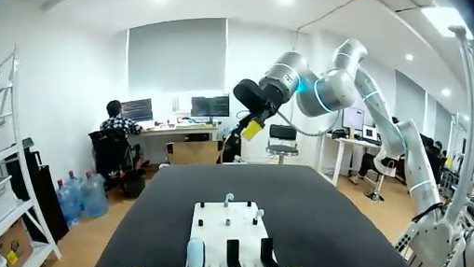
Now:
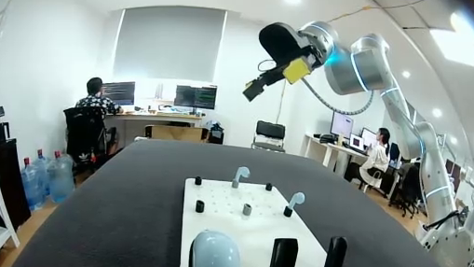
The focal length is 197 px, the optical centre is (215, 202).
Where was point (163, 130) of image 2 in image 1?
[183, 146]
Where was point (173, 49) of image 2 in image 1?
[182, 63]
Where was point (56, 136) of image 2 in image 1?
[84, 157]
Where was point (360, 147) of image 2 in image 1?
[374, 138]
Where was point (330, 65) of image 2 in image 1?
[299, 94]
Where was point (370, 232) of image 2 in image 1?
[326, 232]
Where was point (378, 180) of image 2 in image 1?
[392, 169]
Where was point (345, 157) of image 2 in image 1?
[361, 148]
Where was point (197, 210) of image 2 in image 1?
[199, 225]
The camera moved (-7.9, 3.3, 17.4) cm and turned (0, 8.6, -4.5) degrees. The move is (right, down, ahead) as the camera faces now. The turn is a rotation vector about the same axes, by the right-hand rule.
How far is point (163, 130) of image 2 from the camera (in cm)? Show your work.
In image 1: (183, 146)
Lens distortion: too large to triangulate
Depth by eye ≈ 131.1 cm
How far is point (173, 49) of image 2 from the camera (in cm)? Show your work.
In image 1: (182, 63)
Lens distortion: too large to triangulate
Depth by eye ≈ 207.9 cm
